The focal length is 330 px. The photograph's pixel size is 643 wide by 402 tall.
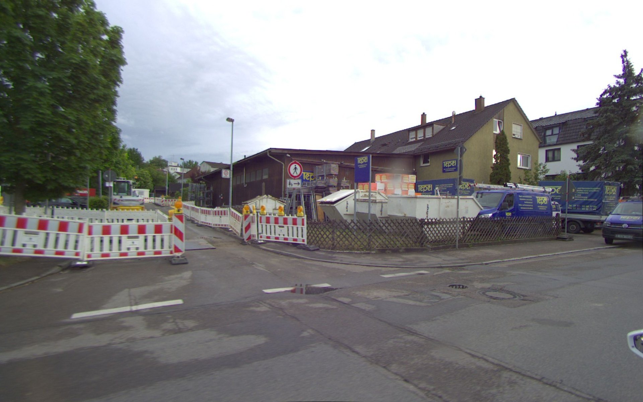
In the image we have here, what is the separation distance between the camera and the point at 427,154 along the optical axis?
29.8 meters

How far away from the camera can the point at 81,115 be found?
8642mm

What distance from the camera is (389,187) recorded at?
68.6 ft

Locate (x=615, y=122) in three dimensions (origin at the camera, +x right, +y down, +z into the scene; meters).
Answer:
(21.59, -5.78, 24.46)

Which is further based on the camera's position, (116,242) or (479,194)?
(479,194)

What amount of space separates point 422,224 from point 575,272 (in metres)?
5.59

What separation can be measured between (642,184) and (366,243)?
923 inches

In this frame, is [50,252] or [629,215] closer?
[50,252]

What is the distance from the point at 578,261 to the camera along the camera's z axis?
916 cm

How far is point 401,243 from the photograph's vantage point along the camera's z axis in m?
11.5

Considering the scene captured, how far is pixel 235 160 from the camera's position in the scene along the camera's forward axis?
3000 cm

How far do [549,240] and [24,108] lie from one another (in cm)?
1887

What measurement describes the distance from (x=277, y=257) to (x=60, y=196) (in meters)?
6.63

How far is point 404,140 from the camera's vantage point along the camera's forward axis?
1382 inches

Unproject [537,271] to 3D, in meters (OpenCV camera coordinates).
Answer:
(5.02, 1.53, 7.77)

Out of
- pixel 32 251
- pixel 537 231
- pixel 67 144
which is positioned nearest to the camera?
pixel 32 251

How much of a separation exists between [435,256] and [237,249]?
642 centimetres

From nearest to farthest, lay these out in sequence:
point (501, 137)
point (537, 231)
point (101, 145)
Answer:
point (101, 145) < point (537, 231) < point (501, 137)

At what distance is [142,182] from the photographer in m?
75.3

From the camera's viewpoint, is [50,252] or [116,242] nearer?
[50,252]

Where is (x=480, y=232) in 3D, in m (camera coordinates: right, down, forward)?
(6.41, 1.15, 13.50)

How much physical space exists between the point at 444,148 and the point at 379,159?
18.0 feet

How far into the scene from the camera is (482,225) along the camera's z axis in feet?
44.5
